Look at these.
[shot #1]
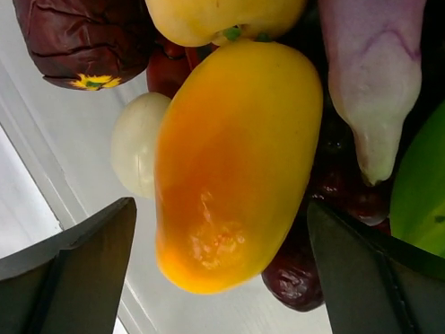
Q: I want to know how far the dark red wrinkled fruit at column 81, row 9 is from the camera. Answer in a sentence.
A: The camera sees the dark red wrinkled fruit at column 81, row 9 at a depth of 137 mm.
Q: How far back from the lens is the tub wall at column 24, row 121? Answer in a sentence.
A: The tub wall at column 24, row 121 sits 291 mm from the camera.
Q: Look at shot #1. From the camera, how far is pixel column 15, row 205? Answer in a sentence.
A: The range from the camera to pixel column 15, row 205 is 337 mm.
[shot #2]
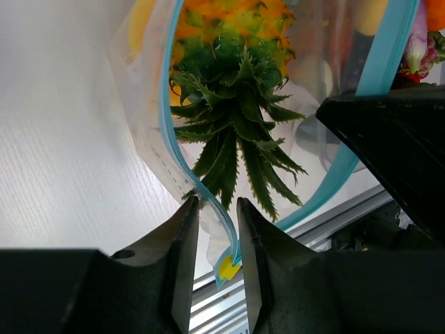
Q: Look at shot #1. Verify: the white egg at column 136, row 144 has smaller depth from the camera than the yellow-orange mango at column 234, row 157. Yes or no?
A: No.
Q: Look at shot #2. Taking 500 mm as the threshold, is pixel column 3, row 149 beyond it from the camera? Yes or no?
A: No.
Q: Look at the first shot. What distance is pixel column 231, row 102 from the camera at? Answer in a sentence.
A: Judging by eye, pixel column 231, row 102 is 118 mm from the camera.
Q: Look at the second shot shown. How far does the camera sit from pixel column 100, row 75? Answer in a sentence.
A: The distance from the camera to pixel column 100, row 75 is 271 mm.
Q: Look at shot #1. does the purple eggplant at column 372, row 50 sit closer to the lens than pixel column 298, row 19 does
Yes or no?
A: Yes.
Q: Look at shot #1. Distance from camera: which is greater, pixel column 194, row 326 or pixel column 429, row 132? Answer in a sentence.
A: From the camera's viewpoint, the farther of pixel column 194, row 326 and pixel column 429, row 132 is pixel column 194, row 326.
